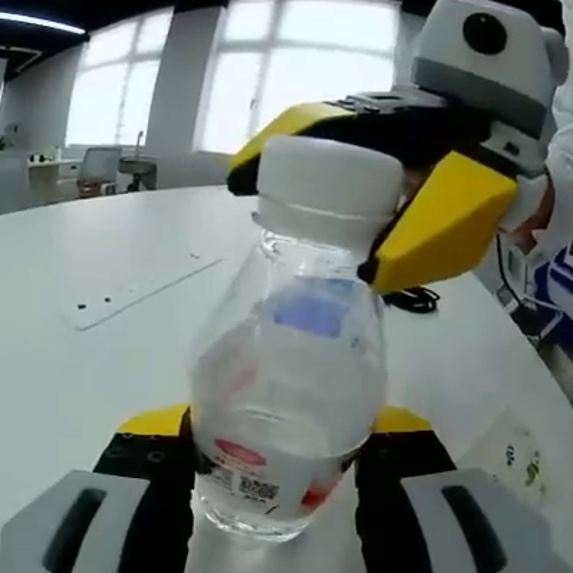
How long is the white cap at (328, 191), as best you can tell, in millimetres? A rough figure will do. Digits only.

31

